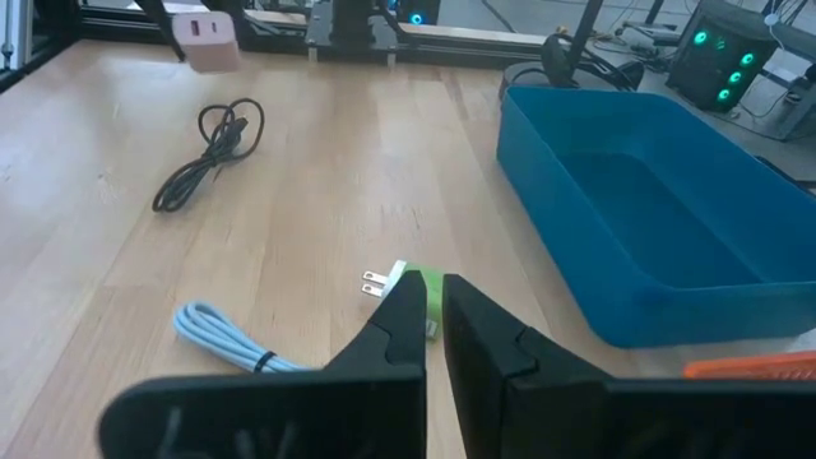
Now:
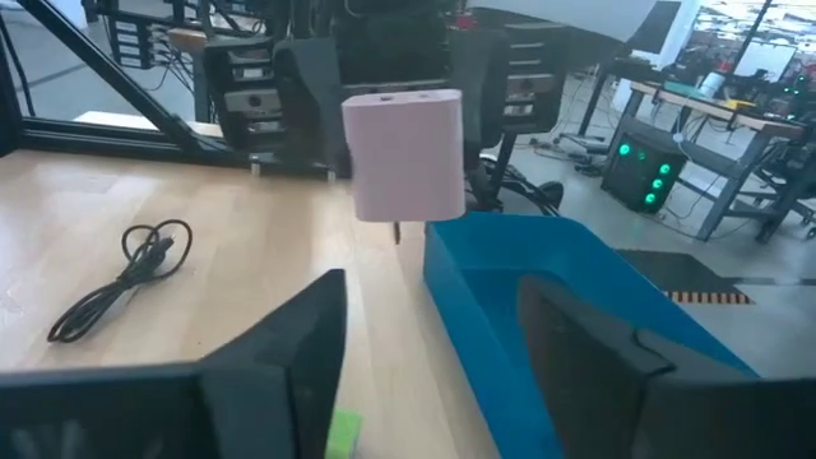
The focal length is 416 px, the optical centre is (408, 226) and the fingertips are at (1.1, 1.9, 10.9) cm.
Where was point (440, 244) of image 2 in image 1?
[521, 117]
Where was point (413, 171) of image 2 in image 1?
out of view
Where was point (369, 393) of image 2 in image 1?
[452, 261]
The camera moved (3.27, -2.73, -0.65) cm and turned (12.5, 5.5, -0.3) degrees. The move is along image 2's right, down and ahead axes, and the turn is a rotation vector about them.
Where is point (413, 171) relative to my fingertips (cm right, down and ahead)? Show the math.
Same point in image 1: out of view, so can't triangulate
Depth ≈ 14.6 cm
Right of the camera = (x − centre x) × depth / focal length = (413 − 408) × 14.6 / 416 = 0.2 cm
Down from the camera = (y − centre y) × depth / focal length = (171 − 226) × 14.6 / 416 = -1.9 cm
From the fingertips = (right, down, depth) − fingertips = (0.2, -1.9, 14.6) − (1.1, 1.9, 10.9) = (-0.9, -3.8, 3.7) cm
Between the fingers? no
